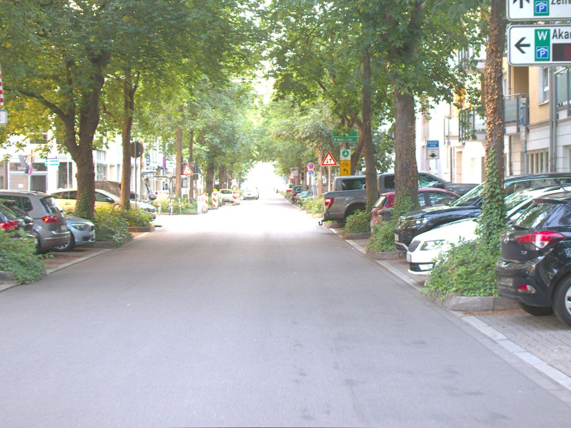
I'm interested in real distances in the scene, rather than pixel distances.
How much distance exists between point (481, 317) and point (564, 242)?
2217mm

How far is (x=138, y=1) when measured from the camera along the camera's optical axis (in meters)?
30.2

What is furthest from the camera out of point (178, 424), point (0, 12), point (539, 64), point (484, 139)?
point (484, 139)

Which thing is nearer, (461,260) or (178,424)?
(178,424)

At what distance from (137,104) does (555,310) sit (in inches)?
1322

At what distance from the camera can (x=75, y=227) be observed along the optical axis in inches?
1155

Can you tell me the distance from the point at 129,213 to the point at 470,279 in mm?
23280

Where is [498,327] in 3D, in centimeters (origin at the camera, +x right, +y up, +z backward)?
(242, -128, -1395)

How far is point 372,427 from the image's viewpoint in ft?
26.3

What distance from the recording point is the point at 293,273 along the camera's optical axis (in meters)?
22.5

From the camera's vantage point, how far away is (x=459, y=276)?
1592 centimetres

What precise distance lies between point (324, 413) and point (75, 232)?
2156 centimetres

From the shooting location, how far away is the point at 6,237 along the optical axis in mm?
21904

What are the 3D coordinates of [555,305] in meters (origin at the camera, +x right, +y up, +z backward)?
(2.87, -0.97, -13.09)

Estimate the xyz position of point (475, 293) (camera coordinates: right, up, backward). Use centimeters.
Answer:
(241, -100, -1557)

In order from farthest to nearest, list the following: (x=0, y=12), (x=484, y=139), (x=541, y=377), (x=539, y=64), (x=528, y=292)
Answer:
(x=484, y=139) → (x=0, y=12) → (x=539, y=64) → (x=528, y=292) → (x=541, y=377)

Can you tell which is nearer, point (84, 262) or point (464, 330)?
point (464, 330)

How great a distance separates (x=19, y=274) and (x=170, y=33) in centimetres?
1102

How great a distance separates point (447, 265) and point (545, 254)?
5.79 meters

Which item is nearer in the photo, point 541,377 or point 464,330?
point 541,377

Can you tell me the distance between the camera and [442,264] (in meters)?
17.5

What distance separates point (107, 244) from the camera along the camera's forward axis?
110 ft

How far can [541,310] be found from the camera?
14500mm
